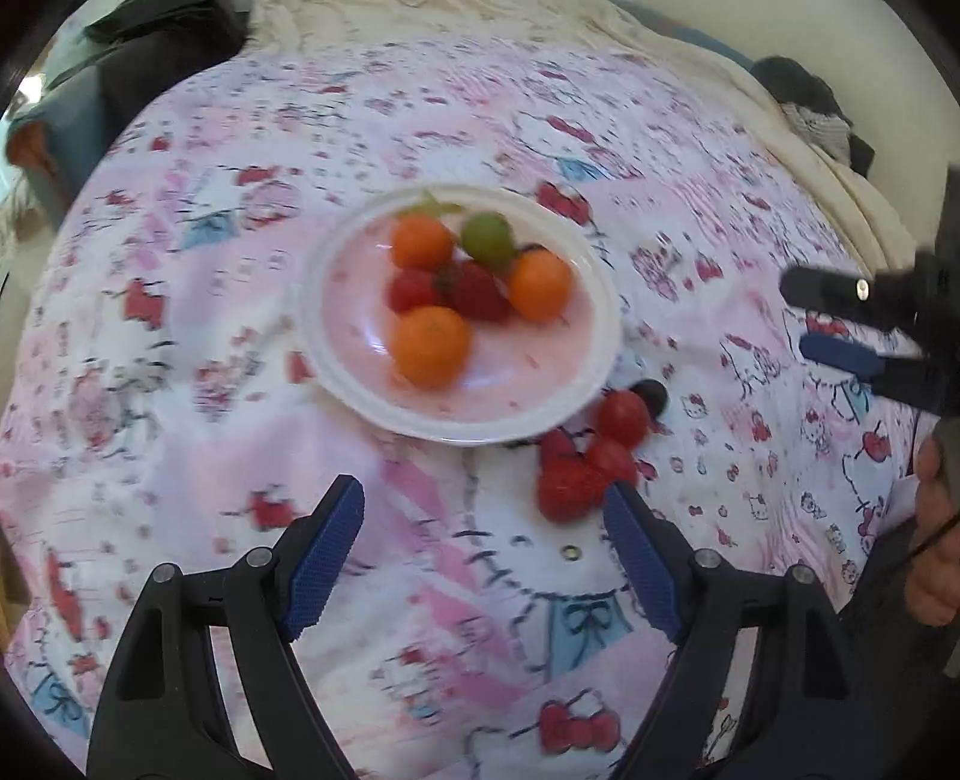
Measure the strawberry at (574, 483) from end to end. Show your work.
Real size ≈ 3.3 cm
Edge pixels: (549, 519), (588, 464)
Size in pixels = √((588 - 549)² + (519 - 464)²) = 67 px
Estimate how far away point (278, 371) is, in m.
0.186
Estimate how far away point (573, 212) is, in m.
0.269
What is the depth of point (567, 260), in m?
0.248
